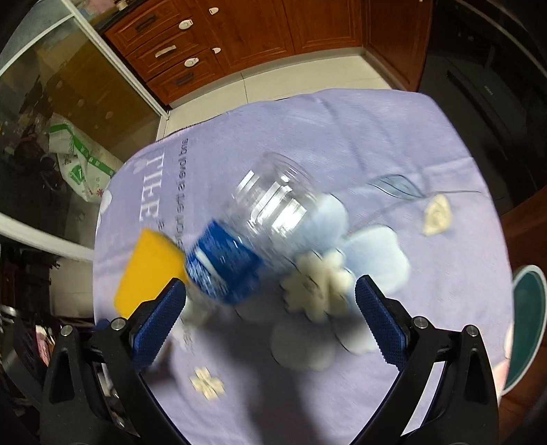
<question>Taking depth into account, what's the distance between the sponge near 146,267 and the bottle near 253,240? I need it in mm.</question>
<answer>about 130mm</answer>
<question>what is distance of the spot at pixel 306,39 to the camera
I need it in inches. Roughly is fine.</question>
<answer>about 32in</answer>
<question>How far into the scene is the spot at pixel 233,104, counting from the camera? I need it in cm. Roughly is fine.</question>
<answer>about 97cm</answer>
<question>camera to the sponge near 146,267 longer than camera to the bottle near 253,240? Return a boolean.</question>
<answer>true</answer>
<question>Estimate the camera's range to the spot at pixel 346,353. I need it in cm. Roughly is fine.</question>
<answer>about 15cm</answer>
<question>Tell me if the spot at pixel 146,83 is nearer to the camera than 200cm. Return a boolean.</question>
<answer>true</answer>
